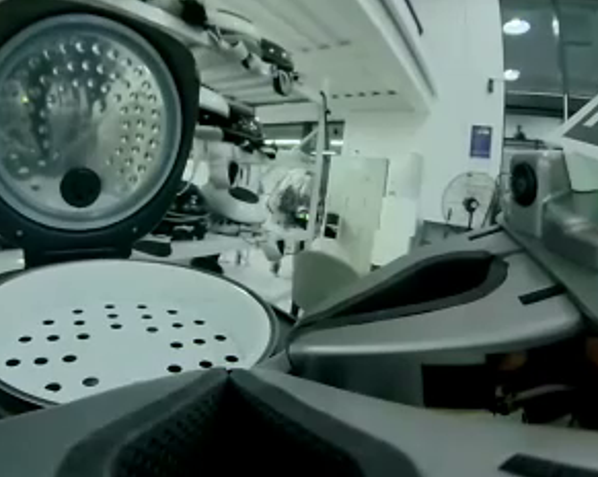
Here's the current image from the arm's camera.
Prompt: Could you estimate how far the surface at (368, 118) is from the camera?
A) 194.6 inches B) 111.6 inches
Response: A) 194.6 inches

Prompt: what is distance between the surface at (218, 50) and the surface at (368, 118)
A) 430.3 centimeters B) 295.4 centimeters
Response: A) 430.3 centimeters

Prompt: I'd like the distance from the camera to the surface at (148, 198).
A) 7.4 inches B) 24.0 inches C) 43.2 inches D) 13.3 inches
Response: D) 13.3 inches

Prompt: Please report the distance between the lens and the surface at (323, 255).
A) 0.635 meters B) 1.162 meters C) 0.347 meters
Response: B) 1.162 meters

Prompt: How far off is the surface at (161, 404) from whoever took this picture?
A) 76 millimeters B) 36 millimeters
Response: A) 76 millimeters

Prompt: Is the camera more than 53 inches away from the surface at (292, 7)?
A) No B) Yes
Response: B) Yes

